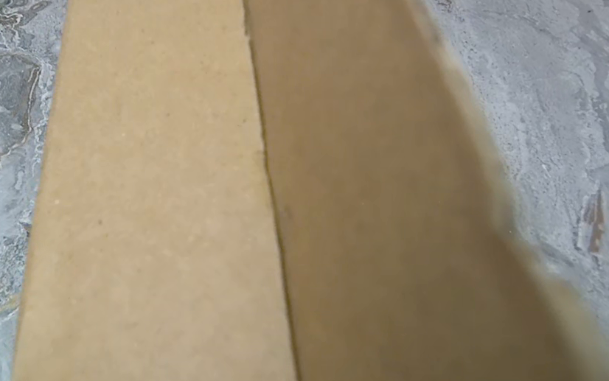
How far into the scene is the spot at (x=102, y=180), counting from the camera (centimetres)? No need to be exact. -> 9 centimetres.
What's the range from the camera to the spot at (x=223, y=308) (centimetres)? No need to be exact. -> 8 centimetres.
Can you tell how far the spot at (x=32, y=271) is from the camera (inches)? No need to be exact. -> 3 inches.
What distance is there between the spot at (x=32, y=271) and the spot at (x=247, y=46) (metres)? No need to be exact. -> 0.06 metres.
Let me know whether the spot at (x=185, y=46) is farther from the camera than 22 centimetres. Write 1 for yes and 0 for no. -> 0
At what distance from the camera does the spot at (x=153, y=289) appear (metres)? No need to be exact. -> 0.08 metres.
